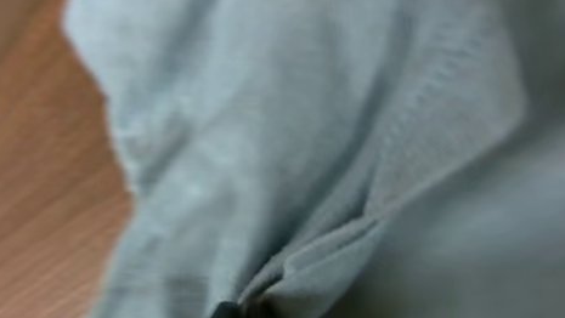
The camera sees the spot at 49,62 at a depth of 19.4 cm.
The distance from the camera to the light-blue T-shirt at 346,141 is 11.6 cm.
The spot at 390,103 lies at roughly 11.2 cm from the camera.
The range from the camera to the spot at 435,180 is 10.4 cm.
